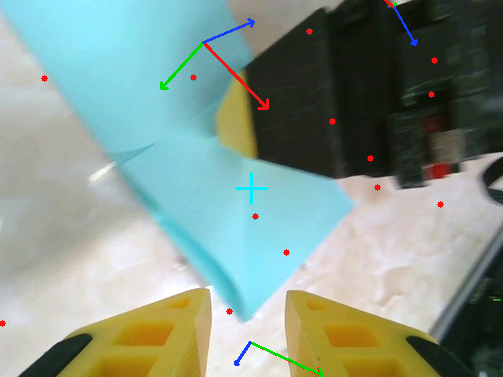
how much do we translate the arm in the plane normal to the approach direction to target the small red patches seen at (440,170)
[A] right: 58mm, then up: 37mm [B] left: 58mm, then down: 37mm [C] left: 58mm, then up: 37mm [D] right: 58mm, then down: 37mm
A
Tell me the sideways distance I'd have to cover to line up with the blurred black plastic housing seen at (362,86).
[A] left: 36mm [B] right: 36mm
B
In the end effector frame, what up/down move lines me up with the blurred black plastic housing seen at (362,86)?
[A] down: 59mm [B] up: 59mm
B
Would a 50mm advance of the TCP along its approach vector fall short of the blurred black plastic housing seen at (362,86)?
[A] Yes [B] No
B
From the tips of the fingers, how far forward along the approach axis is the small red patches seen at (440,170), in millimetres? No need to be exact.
18mm
